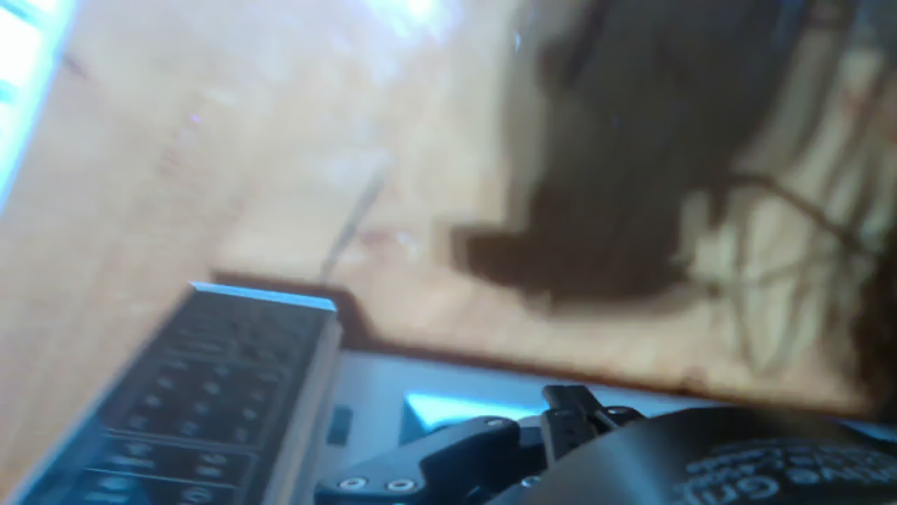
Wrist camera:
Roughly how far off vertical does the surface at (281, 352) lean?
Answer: Approx. 1 deg.
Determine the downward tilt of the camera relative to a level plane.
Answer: Approx. 66 deg.
